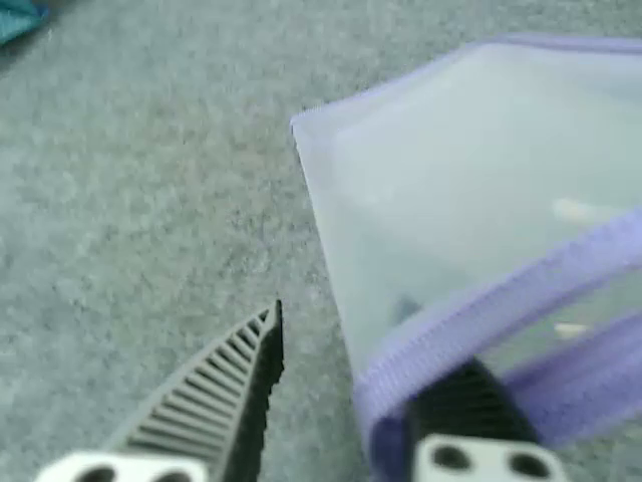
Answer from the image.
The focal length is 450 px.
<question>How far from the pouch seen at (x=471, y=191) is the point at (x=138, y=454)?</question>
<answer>20.4 centimeters</answer>
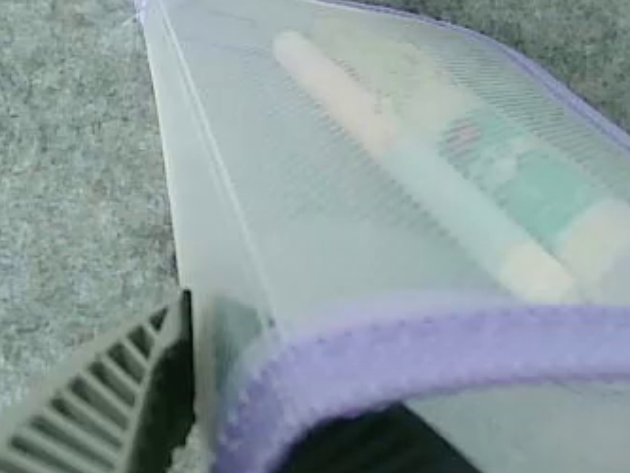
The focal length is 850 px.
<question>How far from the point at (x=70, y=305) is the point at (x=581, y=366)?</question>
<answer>20.4 centimeters</answer>
